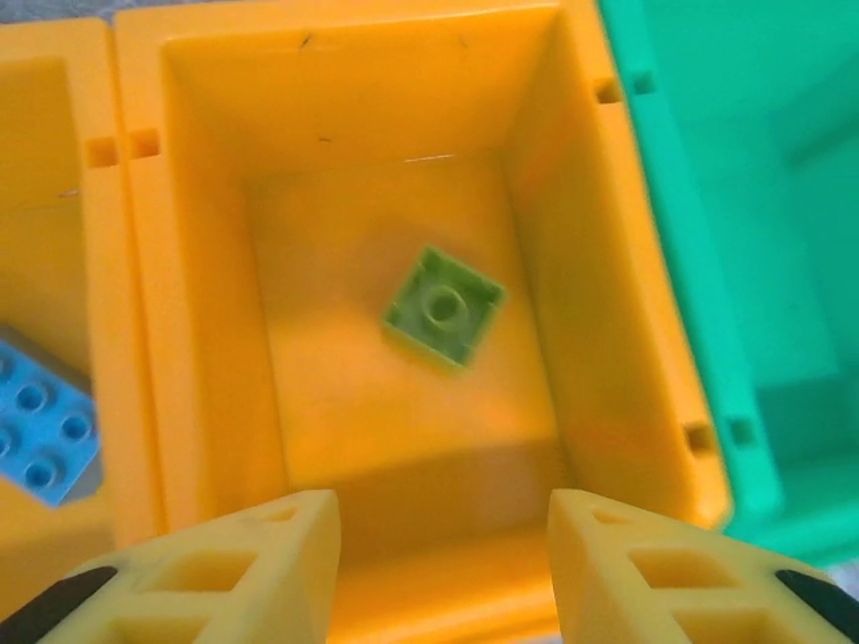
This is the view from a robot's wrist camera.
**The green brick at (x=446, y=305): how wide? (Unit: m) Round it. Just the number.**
0.03

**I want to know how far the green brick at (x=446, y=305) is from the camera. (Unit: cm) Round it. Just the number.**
18

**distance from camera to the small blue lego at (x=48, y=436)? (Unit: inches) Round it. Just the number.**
6

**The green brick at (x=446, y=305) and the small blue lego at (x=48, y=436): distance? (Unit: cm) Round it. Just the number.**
13

